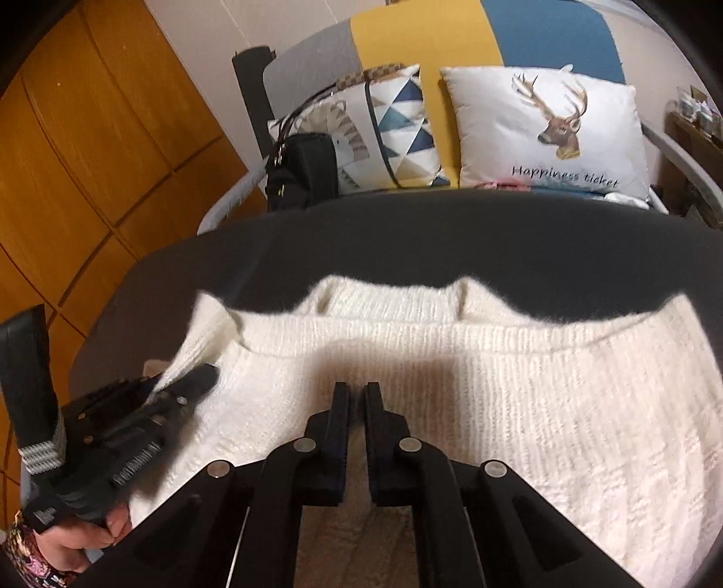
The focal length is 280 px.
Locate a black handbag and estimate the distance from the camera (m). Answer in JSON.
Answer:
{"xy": [302, 172], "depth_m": 0.600}

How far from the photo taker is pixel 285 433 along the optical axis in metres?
0.136

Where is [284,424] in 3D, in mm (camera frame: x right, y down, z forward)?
(-39, 60, 141)

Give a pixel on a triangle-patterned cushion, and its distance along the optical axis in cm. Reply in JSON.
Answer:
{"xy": [398, 121], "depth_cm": 53.3}

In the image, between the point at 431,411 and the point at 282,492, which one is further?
the point at 431,411

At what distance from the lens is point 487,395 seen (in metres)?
0.116

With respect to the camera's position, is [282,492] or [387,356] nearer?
[282,492]

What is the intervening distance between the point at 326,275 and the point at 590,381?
0.716 ft

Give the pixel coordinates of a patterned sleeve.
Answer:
(27, 561)

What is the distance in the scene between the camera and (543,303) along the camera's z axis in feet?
0.495

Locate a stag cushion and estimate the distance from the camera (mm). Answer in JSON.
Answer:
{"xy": [551, 131], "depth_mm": 377}

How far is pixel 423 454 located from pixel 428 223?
217 millimetres

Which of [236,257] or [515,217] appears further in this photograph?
[236,257]

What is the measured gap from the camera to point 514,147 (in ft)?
1.461

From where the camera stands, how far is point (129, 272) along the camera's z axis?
751 millimetres

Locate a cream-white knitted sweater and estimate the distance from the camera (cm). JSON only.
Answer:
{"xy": [519, 388], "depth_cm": 11.3}

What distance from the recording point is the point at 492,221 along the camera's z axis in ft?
0.696

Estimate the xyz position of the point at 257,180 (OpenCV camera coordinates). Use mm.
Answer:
(-302, -416, 752)

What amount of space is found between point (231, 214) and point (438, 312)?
729 millimetres

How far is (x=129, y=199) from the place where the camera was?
0.760 m

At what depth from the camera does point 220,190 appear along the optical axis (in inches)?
46.12

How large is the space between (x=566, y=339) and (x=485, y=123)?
57.2 centimetres
